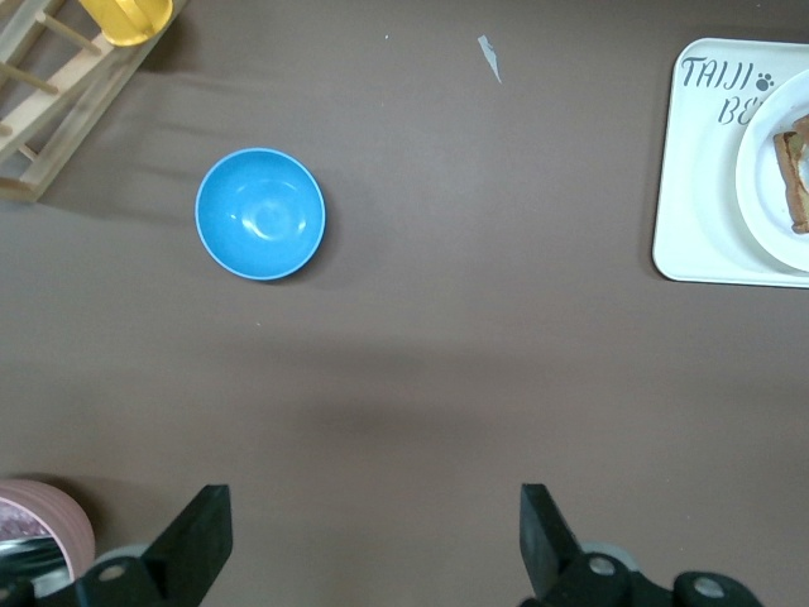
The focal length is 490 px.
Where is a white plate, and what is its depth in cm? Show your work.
Location: (760, 182)
Endpoints: (772, 94), (772, 253)
Apparent span = 253 - 94 = 159 px
Physical span ≈ 17.5 cm
Distance from the camera = focal length · physical span / apparent span = 490 · 17.5 / 159 = 53.9 cm
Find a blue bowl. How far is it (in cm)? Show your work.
Location: (259, 201)
Endpoints: (261, 148), (261, 280)
Apparent span = 280 - 148 = 132 px
Physical span ≈ 13.7 cm
Distance from the camera = focal length · physical span / apparent span = 490 · 13.7 / 132 = 50.9 cm
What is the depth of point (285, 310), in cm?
56.6
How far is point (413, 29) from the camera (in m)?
0.531
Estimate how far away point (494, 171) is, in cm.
54.9
